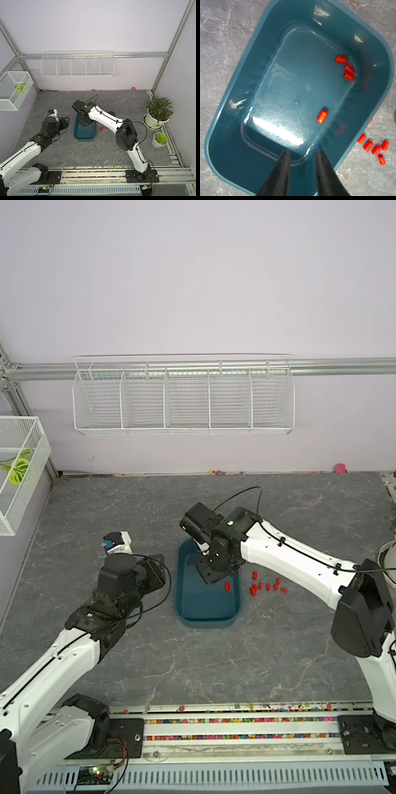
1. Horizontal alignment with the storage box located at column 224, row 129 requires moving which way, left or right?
left
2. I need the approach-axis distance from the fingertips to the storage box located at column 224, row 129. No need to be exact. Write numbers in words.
six centimetres
